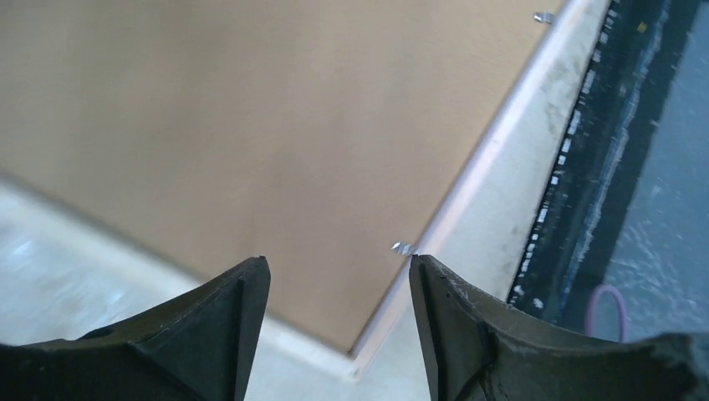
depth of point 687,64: 15.2 inches
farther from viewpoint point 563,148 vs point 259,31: Point 563,148
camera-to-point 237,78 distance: 9.1 inches
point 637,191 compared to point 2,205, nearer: Point 2,205
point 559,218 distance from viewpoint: 13.7 inches
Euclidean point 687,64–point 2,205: 23.8 inches
